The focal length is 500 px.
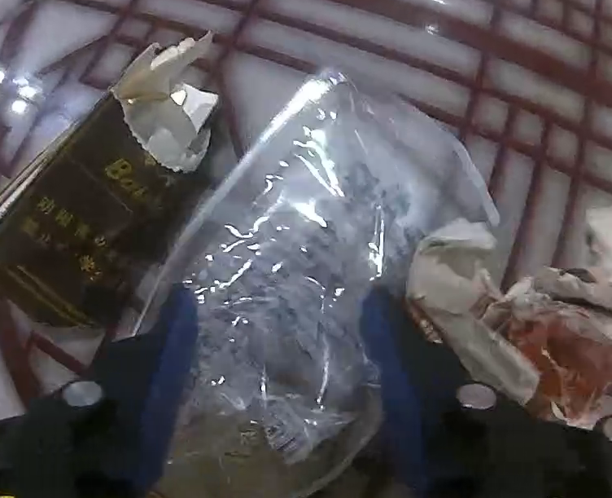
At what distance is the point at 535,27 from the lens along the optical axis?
0.164 meters

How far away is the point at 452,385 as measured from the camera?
3.34 inches

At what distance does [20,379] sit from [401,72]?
0.168 meters

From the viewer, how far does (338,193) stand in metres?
0.147

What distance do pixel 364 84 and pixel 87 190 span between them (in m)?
0.097

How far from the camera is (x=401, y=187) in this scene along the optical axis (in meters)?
0.151

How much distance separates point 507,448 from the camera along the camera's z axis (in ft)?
0.224

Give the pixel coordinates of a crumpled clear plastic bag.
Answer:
[316,249]

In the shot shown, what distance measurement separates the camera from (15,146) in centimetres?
16.4

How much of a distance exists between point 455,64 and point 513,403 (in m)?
0.125

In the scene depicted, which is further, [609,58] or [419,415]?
[609,58]

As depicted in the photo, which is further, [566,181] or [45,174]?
[566,181]

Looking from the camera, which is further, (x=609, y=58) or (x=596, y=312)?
(x=609, y=58)

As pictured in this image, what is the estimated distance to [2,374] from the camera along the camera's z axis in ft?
0.481

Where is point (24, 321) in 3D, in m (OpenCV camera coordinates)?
(-0.095, 0.028, 0.150)

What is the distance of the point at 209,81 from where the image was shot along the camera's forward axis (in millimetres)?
165

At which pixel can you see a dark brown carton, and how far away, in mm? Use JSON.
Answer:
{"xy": [93, 213], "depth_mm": 124}

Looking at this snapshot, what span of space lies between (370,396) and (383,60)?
0.362 feet

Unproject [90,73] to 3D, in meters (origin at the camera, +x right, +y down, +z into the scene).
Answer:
(-0.082, -0.065, 0.169)
